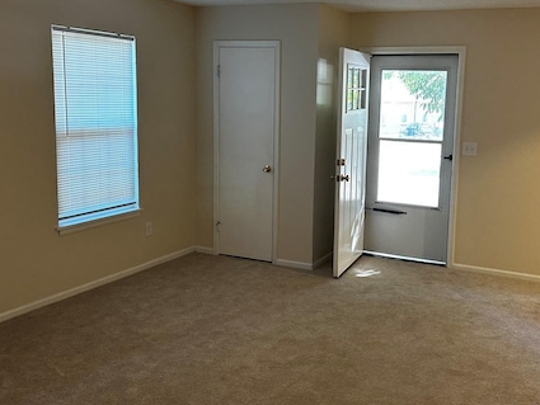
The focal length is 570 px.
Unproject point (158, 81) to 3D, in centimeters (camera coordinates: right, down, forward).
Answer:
(-97, -105, 503)

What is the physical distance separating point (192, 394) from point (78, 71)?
8.30 feet

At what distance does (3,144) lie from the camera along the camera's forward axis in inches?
151

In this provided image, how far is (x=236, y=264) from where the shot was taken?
17.4ft

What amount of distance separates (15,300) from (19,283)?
0.11m

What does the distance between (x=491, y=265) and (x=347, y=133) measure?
1.77m

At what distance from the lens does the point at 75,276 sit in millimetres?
4511

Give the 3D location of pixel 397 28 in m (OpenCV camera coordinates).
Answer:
(1.16, -1.59, 5.07)

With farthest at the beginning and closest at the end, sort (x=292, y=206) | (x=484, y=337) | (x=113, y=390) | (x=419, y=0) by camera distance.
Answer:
1. (x=292, y=206)
2. (x=419, y=0)
3. (x=484, y=337)
4. (x=113, y=390)

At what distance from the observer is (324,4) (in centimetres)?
478

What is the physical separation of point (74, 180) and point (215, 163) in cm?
148

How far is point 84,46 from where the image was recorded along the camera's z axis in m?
4.33

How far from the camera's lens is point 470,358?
3.43 m

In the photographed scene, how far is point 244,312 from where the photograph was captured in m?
4.16

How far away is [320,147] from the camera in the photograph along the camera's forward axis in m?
5.09

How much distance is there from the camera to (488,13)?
4667 millimetres

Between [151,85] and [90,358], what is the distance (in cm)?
243

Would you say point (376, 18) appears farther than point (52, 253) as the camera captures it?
Yes

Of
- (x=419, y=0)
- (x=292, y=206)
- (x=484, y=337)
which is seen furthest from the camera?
(x=292, y=206)

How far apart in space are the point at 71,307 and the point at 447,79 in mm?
3626

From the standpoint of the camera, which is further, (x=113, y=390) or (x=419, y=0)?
(x=419, y=0)

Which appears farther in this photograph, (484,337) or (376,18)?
(376,18)

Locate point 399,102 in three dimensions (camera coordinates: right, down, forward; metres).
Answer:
(1.23, -0.95, 5.29)
